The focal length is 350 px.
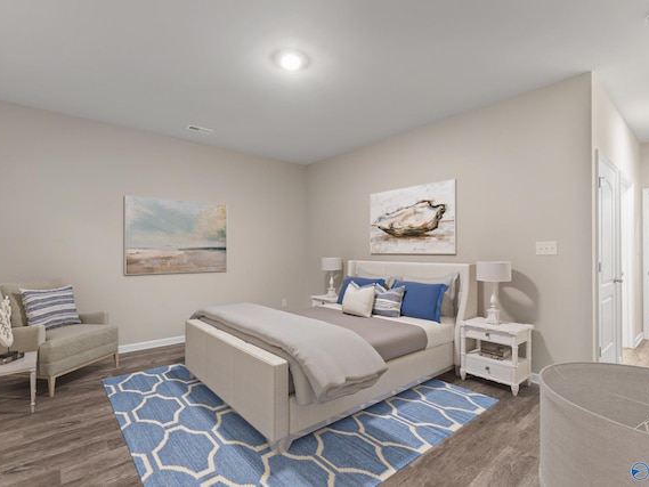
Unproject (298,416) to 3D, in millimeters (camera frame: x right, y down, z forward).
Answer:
(-163, 1099, 2225)

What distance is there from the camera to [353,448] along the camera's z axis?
2.18 meters

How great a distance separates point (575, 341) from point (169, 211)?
4643 mm

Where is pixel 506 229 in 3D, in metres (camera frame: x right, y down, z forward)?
(1.81, -0.14, 3.41)

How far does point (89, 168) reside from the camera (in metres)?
4.07

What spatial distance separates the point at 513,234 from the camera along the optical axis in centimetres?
336

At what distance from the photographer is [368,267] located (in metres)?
4.58

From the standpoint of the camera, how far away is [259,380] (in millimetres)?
2260

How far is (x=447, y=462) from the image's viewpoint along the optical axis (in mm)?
2032

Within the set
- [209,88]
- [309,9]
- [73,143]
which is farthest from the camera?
[73,143]

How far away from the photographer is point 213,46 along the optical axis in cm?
259

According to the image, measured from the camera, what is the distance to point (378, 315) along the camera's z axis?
366cm

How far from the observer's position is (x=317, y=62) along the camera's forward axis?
2.78 m

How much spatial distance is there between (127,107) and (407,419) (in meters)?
3.94

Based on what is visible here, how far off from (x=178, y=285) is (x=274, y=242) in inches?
62.6

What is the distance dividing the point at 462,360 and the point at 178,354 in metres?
3.17

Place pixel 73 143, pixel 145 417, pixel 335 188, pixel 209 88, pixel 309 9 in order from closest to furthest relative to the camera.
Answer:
pixel 309 9 < pixel 145 417 < pixel 209 88 < pixel 73 143 < pixel 335 188

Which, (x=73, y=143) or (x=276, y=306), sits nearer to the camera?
(x=73, y=143)

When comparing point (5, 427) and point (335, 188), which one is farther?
point (335, 188)

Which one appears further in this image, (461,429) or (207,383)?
(207,383)

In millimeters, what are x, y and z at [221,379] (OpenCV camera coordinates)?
(-794, 1055, 2748)

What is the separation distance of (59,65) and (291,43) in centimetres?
194

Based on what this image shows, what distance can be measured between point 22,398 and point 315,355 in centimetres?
262
